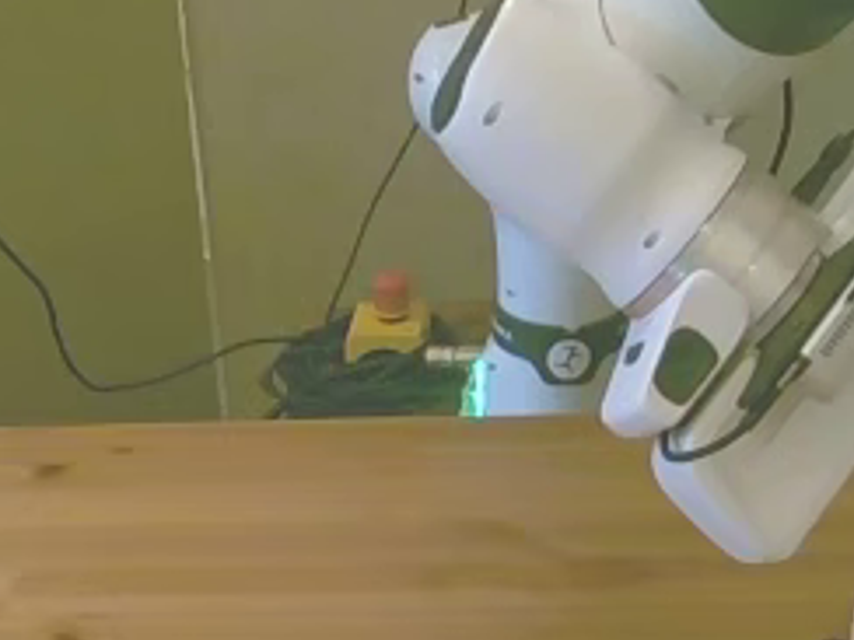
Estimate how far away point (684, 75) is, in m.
0.609
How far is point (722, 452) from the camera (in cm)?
60.9
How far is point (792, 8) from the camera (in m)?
0.555
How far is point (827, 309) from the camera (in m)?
0.619
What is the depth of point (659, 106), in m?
0.592
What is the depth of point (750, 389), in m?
0.609
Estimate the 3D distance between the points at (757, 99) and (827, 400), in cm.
14.0
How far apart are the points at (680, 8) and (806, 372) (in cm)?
16.6
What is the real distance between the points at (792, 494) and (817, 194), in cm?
14.0
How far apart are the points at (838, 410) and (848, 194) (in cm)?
9.8
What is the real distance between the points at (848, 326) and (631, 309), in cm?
9.7
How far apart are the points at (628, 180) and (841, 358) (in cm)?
12.8
